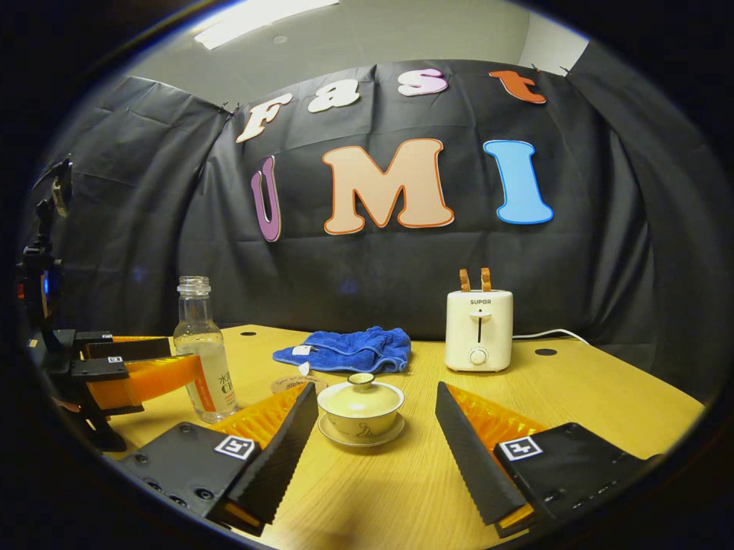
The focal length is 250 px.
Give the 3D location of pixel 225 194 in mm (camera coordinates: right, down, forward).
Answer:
(-593, -380, 853)

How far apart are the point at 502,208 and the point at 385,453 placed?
0.682 m

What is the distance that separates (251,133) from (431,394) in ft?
4.145

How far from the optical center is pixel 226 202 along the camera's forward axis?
853mm

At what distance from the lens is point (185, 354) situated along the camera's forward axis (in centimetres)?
21.3

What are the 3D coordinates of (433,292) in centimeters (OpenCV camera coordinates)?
(18.6, 5.7, 67.3)

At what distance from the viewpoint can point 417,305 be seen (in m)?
0.692

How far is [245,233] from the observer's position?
32.93 inches

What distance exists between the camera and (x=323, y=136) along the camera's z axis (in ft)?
2.482

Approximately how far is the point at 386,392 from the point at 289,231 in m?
0.702

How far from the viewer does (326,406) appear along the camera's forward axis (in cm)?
21.0

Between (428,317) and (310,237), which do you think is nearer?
(428,317)

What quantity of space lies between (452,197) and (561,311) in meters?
0.487

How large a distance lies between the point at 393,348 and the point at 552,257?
505 millimetres

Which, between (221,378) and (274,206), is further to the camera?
(274,206)

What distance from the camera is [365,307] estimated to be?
74.6 cm

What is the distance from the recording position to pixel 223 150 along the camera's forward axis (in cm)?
87.6

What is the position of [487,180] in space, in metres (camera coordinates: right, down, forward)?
(0.343, -0.314, 0.604)

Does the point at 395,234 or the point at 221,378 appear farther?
the point at 395,234

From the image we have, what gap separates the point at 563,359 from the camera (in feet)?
1.248

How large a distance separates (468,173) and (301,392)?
728mm
